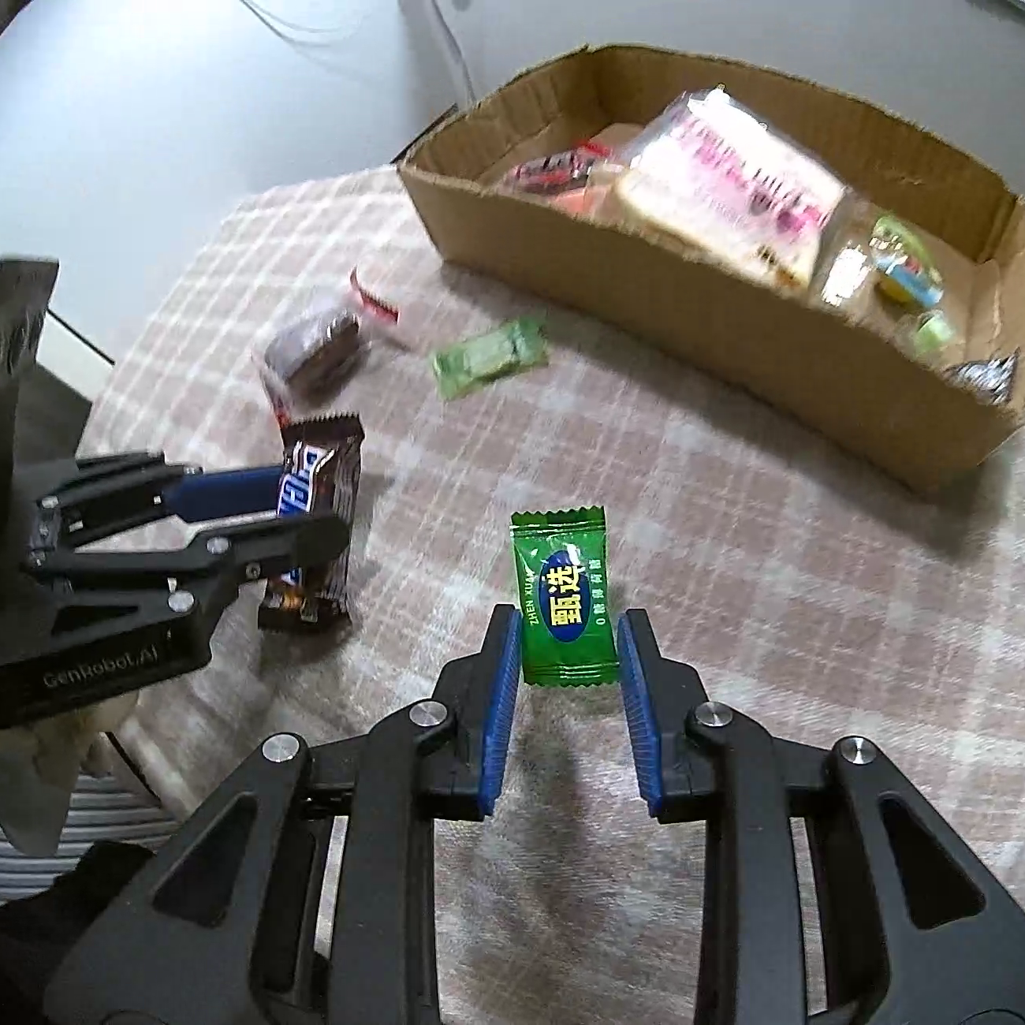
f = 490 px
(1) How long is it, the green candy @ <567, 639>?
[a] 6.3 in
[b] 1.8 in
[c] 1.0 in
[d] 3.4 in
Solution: b
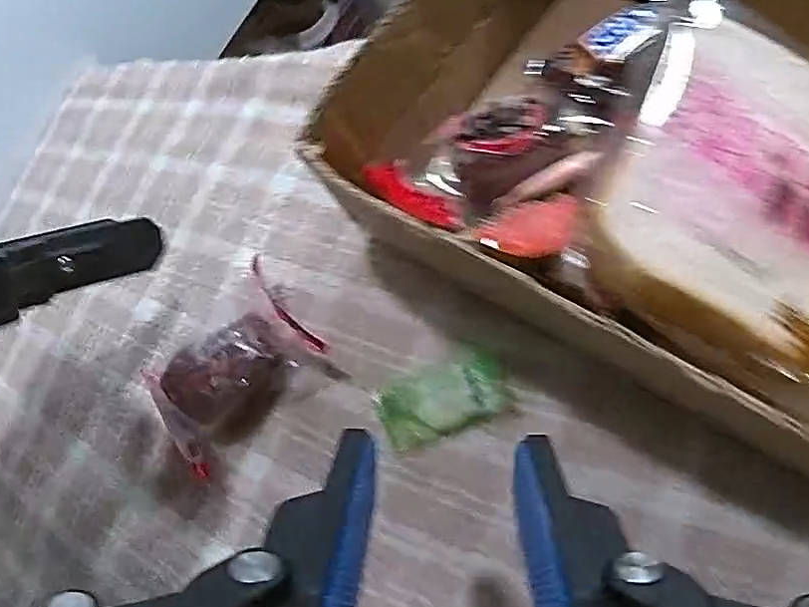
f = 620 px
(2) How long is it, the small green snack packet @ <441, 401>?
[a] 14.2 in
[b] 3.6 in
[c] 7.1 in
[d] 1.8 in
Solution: d
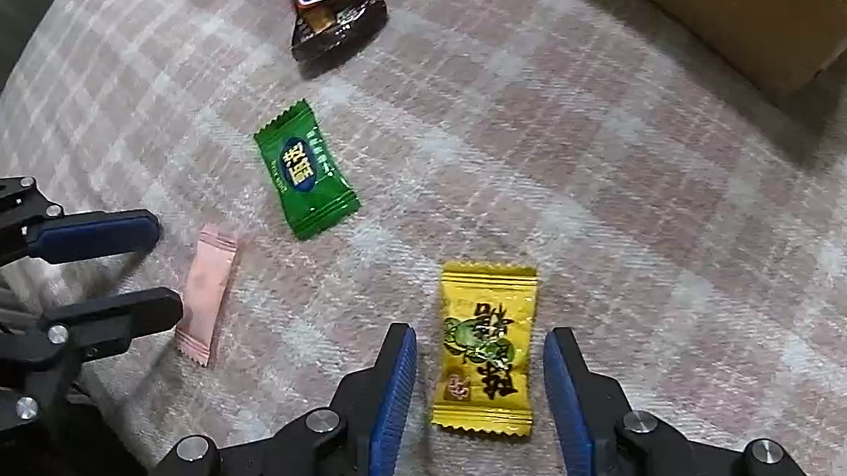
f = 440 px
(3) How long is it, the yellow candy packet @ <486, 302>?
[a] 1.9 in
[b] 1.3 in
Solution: a
